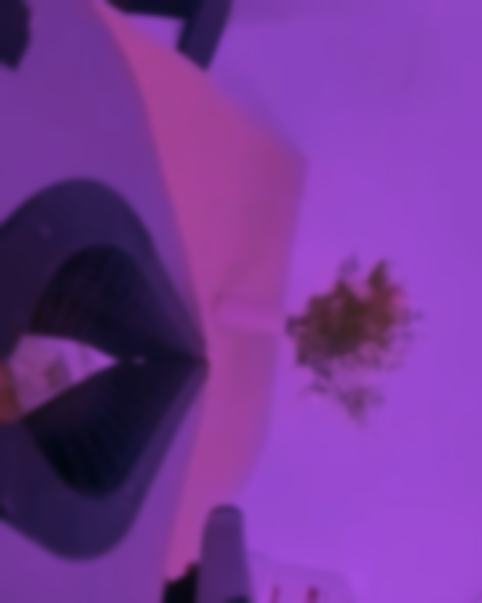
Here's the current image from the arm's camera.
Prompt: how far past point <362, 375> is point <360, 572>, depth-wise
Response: Roughly 79.7cm farther from the camera.

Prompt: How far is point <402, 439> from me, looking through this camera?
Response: That's 94.4cm.

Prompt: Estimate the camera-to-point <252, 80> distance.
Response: Maybe 88.5cm.

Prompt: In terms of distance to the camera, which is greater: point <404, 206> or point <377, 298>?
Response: Point <404, 206>.

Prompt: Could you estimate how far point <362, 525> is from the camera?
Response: Point <362, 525> sits about 111.0cm away.

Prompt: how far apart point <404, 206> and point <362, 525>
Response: I get 132.8cm.

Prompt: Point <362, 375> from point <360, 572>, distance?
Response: It comes to 160.9cm.

